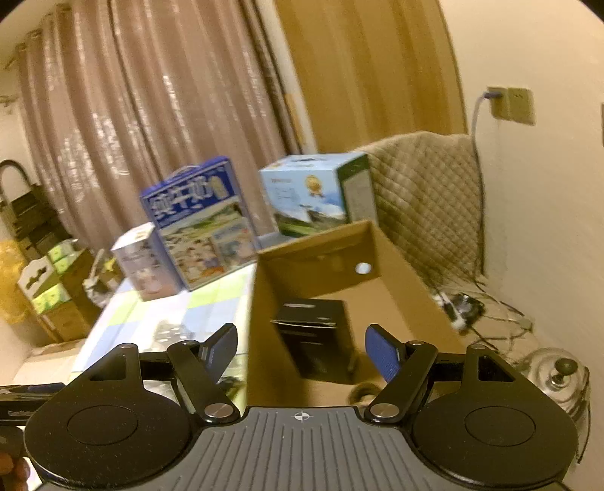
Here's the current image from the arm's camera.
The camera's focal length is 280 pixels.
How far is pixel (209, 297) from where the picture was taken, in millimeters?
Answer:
672 mm.
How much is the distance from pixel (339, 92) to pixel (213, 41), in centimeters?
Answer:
109.5 cm.
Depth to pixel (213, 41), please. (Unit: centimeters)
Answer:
118.3 cm.
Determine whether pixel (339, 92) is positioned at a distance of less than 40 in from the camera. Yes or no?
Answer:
Yes.
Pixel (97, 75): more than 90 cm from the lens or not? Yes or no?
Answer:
Yes.
